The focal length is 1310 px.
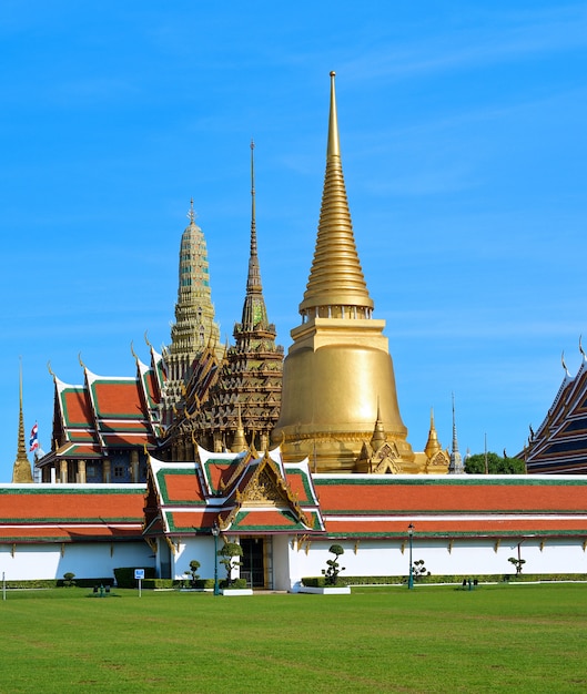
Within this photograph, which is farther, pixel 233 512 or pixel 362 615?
pixel 233 512

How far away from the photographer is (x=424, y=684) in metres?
14.5

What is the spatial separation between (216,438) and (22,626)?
54.2 meters

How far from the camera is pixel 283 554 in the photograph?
41.6 meters

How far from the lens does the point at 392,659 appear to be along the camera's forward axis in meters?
16.9

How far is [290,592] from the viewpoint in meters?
39.9

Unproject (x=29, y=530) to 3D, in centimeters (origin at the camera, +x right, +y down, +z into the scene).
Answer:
(-888, 618, 4397)

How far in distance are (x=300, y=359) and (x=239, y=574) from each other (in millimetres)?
20987

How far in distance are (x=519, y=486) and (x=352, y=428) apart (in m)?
12.2

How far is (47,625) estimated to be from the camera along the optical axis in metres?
23.8

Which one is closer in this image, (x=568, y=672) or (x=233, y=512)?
(x=568, y=672)

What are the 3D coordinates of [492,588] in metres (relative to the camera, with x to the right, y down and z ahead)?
(5.90, 7.16, 38.81)

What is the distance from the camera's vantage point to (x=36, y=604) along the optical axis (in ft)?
105

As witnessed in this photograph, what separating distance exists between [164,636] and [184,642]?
1.21 metres

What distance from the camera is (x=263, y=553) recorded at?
42188 millimetres

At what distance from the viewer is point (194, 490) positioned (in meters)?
42.7

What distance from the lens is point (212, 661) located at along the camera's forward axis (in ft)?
55.5

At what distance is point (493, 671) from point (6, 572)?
30464mm

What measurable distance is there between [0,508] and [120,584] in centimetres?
525

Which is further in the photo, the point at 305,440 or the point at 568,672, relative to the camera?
the point at 305,440

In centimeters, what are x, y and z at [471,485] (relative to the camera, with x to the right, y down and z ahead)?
(644, 501, 4741)

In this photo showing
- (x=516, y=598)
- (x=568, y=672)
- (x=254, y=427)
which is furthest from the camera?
(x=254, y=427)

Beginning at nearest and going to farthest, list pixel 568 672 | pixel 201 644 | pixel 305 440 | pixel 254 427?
pixel 568 672, pixel 201 644, pixel 305 440, pixel 254 427
